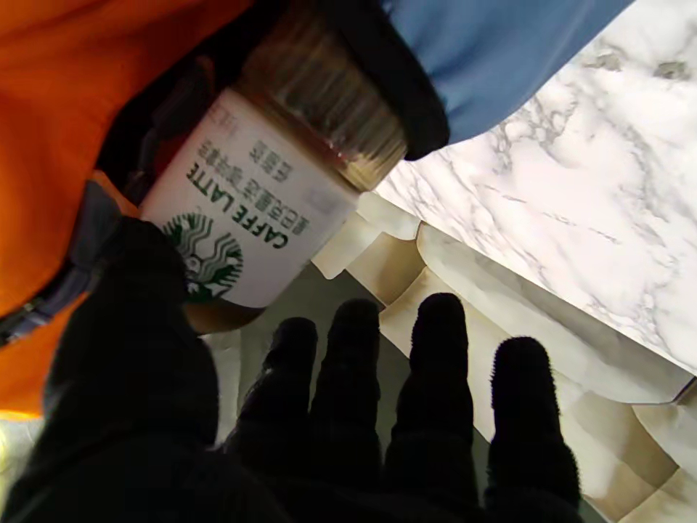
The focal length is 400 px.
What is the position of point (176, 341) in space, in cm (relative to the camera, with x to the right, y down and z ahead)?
(-3.0, 1.4, 6.7)

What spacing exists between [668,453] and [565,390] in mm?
125

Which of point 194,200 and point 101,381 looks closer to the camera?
point 101,381

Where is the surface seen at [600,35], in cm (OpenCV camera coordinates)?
(10.7, -9.6, 17.8)

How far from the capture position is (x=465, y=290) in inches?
26.60

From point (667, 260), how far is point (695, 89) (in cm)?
12.7

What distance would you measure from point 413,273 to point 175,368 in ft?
2.292

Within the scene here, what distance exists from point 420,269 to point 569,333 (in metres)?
0.263

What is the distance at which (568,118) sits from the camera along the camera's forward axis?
226 millimetres

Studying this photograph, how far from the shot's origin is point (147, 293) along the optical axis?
0.235 ft

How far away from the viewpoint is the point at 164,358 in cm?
6.4

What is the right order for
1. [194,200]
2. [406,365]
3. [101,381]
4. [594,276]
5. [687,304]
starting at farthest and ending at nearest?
1. [406,365]
2. [594,276]
3. [687,304]
4. [194,200]
5. [101,381]

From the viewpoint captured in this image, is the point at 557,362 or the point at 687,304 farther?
the point at 557,362

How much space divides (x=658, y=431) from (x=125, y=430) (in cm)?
63.4

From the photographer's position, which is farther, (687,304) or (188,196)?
(687,304)

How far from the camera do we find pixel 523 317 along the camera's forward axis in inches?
24.22

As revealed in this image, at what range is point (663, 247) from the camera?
249 millimetres

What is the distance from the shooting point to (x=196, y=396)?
0.206ft

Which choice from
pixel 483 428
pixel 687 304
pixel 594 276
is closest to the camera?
pixel 687 304

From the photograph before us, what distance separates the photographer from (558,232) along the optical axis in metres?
0.322

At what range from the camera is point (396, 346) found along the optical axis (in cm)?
67.8

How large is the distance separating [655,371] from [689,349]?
257mm

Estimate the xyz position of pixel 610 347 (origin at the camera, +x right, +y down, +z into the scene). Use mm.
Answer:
(353, 117, 550)
